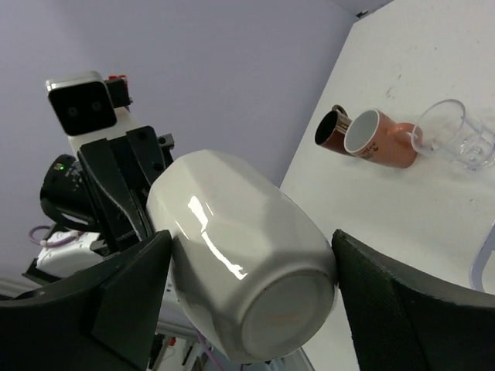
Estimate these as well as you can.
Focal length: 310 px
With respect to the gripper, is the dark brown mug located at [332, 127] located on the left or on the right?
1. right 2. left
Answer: 1. right
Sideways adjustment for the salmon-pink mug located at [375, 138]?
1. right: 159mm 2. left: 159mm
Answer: 1. right: 159mm
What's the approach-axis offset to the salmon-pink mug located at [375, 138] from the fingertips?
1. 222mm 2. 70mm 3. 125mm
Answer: 1. 222mm
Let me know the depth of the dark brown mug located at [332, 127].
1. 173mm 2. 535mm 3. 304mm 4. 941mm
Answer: 2. 535mm
